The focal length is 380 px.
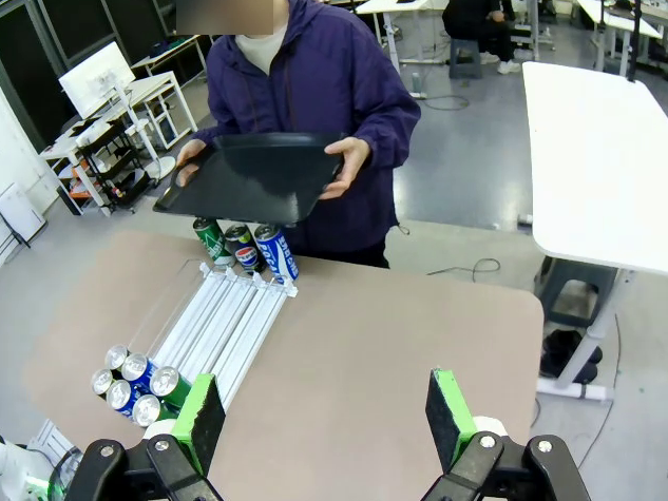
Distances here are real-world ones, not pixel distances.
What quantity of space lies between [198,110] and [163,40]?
3.845ft

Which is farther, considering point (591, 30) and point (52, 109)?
point (591, 30)

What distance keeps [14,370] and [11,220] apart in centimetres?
181.7

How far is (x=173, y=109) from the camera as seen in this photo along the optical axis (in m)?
4.058

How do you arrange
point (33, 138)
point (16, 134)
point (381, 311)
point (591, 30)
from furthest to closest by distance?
point (591, 30) → point (33, 138) → point (16, 134) → point (381, 311)

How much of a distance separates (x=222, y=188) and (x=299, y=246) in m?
0.315

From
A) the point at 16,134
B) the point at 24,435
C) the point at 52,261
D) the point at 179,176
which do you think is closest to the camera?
the point at 179,176

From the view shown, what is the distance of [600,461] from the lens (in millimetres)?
1031

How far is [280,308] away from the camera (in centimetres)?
73.9

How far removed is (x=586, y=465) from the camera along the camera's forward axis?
104.3 cm

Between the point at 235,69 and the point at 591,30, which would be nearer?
the point at 235,69

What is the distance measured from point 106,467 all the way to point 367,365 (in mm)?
572

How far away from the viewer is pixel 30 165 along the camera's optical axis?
3.128 m

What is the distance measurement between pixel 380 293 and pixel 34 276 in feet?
10.691

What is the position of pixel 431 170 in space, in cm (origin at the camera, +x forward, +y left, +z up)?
(245.7, -64.7, 53.6)

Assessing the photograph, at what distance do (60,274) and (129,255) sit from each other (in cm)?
217.7

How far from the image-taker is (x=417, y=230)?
2095 mm

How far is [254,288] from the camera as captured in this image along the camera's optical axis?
78.3cm

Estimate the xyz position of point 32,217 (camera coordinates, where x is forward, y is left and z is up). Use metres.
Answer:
(3.044, 3.094, 0.352)

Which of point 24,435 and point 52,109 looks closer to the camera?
point 24,435

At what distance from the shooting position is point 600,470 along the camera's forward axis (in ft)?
3.304

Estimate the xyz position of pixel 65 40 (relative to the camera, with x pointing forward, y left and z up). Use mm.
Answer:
(3072, 3017, 2389)

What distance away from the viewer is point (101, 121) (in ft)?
8.694
